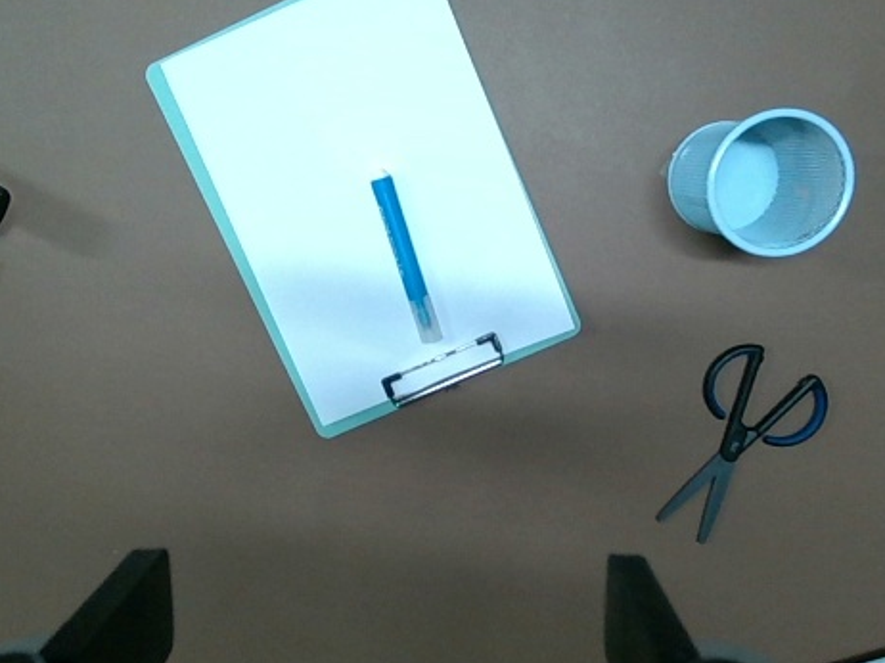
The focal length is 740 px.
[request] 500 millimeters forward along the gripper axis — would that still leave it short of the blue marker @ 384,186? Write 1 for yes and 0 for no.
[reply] 0
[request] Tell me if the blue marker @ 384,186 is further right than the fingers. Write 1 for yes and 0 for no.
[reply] 0
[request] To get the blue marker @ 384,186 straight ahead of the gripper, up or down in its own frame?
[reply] up
